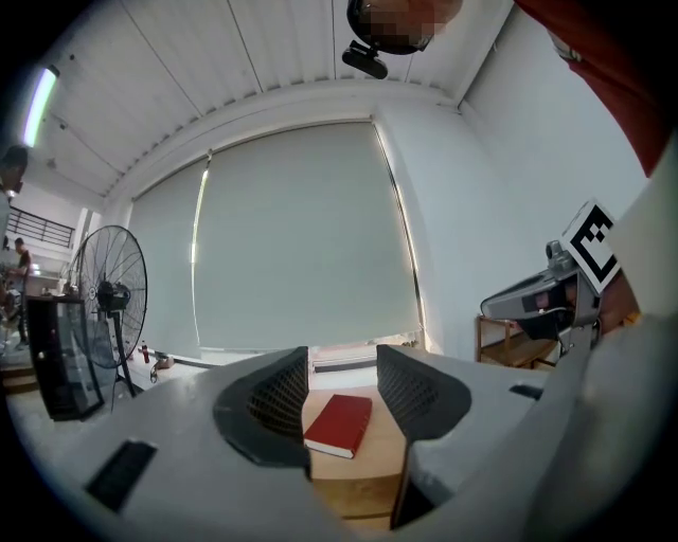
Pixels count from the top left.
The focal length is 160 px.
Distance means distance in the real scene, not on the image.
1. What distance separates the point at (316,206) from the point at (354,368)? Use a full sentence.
Taking depth into account, the point at (316,206) and the point at (354,368) are 1.216 metres apart.
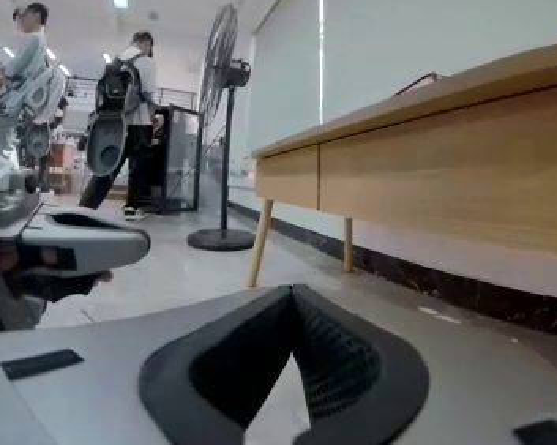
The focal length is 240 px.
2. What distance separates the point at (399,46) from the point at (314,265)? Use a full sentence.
Taking depth into account, the point at (399,46) and the point at (314,265) are 1.151 metres apart.
